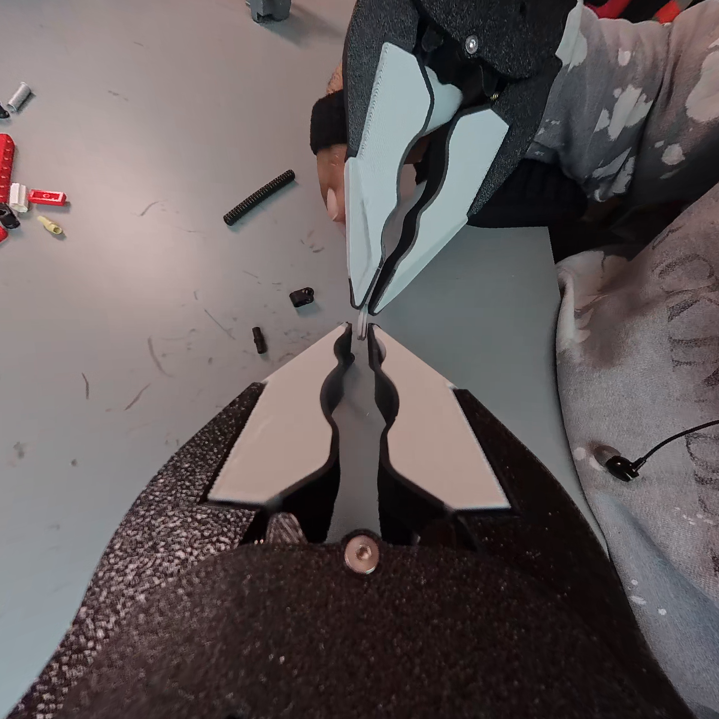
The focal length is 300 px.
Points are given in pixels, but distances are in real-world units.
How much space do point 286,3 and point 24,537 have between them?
49.6cm

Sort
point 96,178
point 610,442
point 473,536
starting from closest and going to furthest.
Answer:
point 473,536 → point 610,442 → point 96,178

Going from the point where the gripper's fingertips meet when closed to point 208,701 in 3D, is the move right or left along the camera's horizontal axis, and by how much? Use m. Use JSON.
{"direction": "left", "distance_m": 0.019}

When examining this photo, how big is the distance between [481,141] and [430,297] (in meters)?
0.10

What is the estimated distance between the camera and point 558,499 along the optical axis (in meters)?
0.06

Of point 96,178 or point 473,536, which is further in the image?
point 96,178

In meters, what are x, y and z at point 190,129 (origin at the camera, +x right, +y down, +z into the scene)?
(-0.133, -0.182, 0.238)

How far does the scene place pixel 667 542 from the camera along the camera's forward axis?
0.15m

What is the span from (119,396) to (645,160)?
1.451 feet

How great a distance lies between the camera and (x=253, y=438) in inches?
3.07

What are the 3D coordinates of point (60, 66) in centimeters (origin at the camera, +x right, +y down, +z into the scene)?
(-23.1, -22.7, 23.4)

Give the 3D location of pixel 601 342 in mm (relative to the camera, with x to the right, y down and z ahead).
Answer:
(169, -12, 211)

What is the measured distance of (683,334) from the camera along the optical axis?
0.18 metres

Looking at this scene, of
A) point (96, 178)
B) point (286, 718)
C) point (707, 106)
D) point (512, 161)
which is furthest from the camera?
point (707, 106)

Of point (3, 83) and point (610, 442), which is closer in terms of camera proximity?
point (610, 442)

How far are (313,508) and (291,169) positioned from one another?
0.863 feet

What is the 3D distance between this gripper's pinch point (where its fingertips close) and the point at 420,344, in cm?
7.0

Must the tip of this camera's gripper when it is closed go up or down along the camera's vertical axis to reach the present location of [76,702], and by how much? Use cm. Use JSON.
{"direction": "down", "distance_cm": 5.7}

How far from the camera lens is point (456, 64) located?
12.9cm

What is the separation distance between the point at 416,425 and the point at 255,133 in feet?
0.94

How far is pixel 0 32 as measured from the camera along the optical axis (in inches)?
9.18

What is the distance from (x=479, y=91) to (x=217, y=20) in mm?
345

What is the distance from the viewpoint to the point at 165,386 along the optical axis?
0.531 ft

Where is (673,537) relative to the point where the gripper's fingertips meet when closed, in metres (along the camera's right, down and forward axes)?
(0.159, 0.105, 0.000)

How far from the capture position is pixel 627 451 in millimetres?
175

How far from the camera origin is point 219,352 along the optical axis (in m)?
0.18

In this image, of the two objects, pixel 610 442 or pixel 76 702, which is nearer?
pixel 76 702
